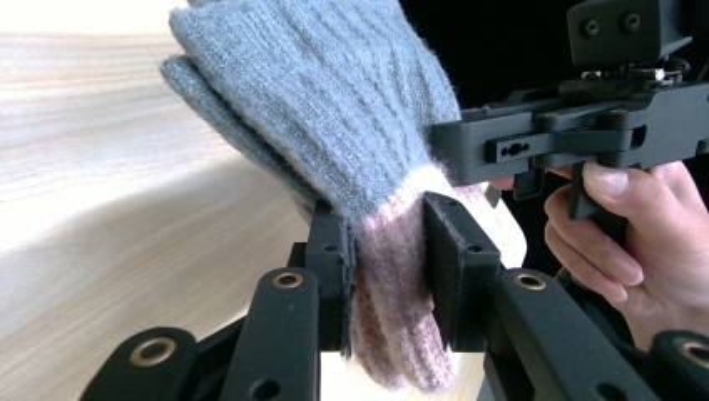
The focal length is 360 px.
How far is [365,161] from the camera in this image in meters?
0.096

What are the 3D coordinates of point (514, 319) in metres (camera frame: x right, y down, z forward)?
(0.027, 0.021, 0.062)

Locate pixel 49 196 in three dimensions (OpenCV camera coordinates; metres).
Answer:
(-0.132, -0.002, 0.156)

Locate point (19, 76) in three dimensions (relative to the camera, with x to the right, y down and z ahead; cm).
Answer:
(-15.5, -5.8, 16.7)

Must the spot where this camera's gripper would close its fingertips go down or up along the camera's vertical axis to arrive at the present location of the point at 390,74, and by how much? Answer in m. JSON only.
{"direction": "up", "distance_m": 0.050}

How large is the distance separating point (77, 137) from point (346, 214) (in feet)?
0.512

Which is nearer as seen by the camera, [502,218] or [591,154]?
[591,154]

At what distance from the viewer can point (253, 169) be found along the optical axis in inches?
9.15

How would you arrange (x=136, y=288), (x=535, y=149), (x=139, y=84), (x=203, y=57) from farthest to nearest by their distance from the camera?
(x=139, y=84) → (x=136, y=288) → (x=535, y=149) → (x=203, y=57)

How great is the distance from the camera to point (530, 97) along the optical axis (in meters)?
0.189

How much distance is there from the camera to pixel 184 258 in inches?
7.18

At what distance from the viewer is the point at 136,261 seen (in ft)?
0.550

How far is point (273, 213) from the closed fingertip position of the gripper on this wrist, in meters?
0.131

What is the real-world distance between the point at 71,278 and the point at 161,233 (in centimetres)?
4.1

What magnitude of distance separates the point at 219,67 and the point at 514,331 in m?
0.084

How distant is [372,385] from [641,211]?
172mm

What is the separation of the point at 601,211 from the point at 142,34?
0.912 feet

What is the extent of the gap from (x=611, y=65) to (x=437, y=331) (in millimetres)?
159

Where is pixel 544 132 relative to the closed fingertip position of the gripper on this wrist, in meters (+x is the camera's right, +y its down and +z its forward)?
(0.065, -0.034, 0.028)

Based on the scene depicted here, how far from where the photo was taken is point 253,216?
218mm

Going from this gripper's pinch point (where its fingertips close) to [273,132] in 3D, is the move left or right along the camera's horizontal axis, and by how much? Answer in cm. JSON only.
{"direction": "left", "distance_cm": 3.0}

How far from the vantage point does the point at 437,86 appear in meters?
0.129

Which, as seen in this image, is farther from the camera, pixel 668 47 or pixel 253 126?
pixel 668 47

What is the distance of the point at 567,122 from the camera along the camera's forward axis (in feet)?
0.461

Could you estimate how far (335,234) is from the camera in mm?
84

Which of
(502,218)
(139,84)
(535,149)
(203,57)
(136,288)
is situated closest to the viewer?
(203,57)
